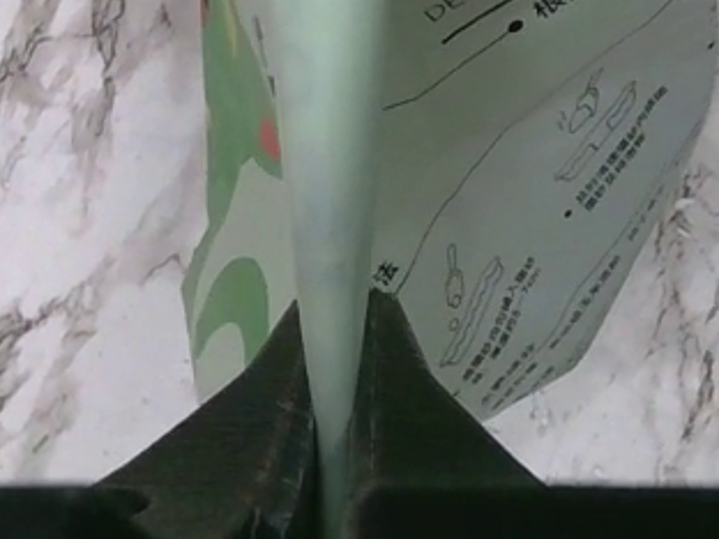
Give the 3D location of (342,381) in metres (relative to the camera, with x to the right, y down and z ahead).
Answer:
(-0.002, 0.012, 0.107)

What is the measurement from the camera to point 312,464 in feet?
0.294

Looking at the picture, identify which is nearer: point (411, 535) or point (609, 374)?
point (411, 535)

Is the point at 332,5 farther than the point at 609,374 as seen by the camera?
No

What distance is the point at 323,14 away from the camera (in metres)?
0.096

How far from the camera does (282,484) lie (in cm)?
8.1

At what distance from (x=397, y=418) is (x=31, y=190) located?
0.963 feet

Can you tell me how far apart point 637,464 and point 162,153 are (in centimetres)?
19.4

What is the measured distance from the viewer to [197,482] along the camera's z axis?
81 mm

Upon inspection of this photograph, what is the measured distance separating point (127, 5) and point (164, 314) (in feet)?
0.359

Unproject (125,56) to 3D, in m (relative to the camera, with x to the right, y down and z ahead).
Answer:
(-0.082, -0.075, 0.349)

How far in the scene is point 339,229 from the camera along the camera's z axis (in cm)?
10.0

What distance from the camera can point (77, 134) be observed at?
355mm

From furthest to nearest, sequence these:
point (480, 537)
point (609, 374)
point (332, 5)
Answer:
point (609, 374) → point (332, 5) → point (480, 537)

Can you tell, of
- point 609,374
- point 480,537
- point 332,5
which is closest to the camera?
point 480,537

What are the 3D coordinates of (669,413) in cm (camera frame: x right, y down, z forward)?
(10.4, 4.8, 33.3)

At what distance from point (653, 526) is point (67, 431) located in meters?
0.356

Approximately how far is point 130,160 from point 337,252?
267mm

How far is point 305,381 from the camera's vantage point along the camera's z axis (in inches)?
4.22

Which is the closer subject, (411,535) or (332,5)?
(411,535)

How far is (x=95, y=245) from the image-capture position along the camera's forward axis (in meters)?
0.359

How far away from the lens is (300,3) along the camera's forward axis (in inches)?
3.77

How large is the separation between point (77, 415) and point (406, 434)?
0.974 ft
